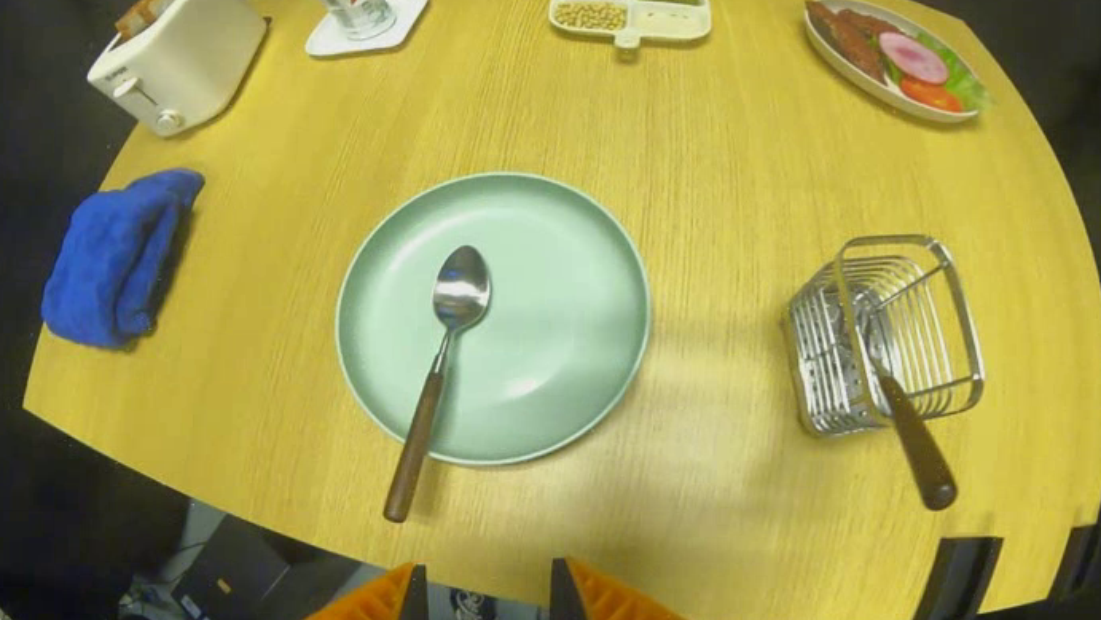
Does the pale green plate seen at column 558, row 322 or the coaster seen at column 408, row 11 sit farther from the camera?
The coaster is the more distant one.
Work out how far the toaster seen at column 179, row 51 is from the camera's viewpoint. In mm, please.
Roughly 395 mm from the viewpoint.
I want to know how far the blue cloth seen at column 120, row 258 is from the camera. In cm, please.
Somewhere near 39.2 cm.
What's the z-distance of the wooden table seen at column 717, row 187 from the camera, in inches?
The wooden table seen at column 717, row 187 sits about 13.0 in away.
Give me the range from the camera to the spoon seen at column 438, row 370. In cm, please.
That's 32.6 cm.
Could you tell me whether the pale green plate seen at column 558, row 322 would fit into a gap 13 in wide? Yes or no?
Yes
